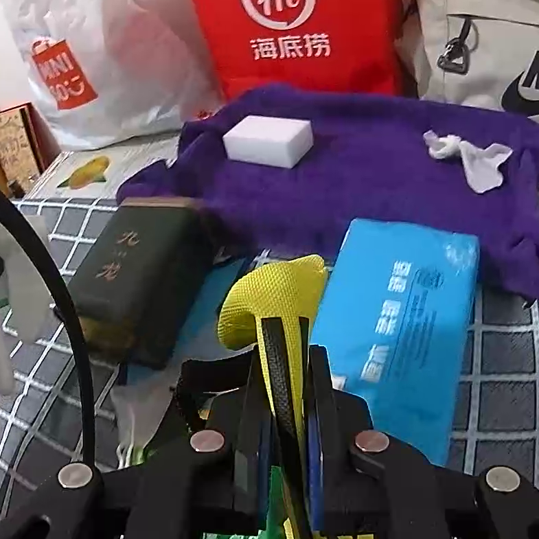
is the blue pack closer to the camera than the white sponge or farther? one word please
Format: JSON
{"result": "closer"}
Imagine someone sliding the purple towel @ (375, 182) over to the crumpled cloth @ (468, 158). Right or left, in the image? Format: JSON
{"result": "right"}
left or right: which way does the white sponge go to reach the purple towel @ (375, 182)? Format: JSON
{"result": "right"}
Measured from the white sponge, is the blue pack up or down in the camera frame? Format: JSON
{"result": "down"}
